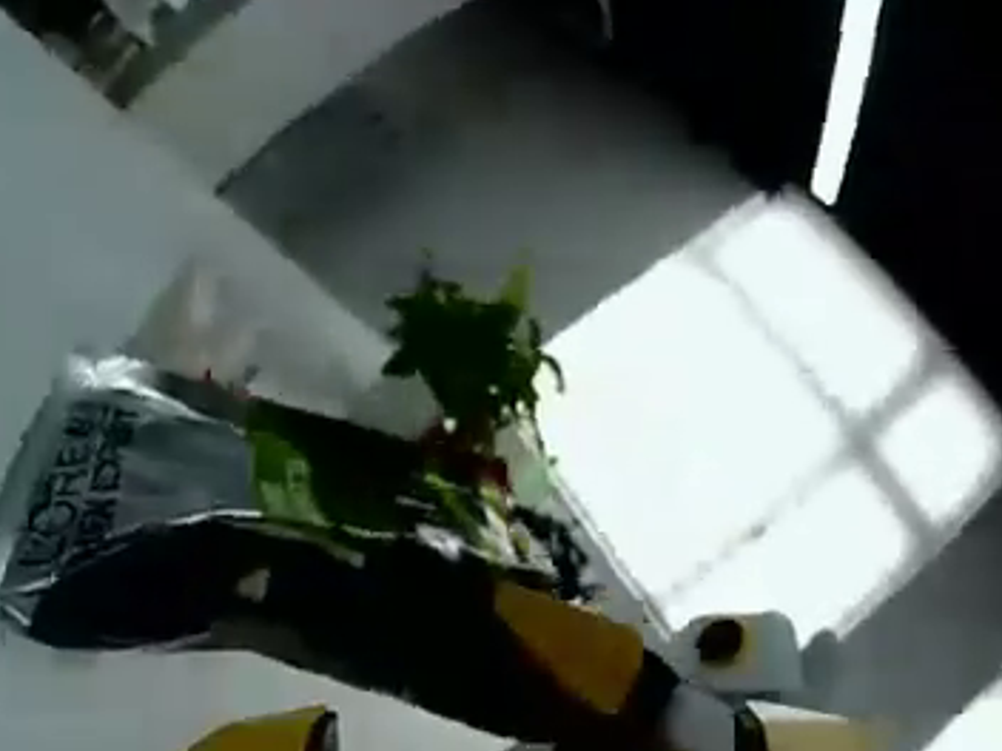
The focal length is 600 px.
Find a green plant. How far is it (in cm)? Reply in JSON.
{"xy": [471, 348], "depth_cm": 106.6}
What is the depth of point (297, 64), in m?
2.18
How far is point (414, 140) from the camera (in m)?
2.89
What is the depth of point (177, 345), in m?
0.24
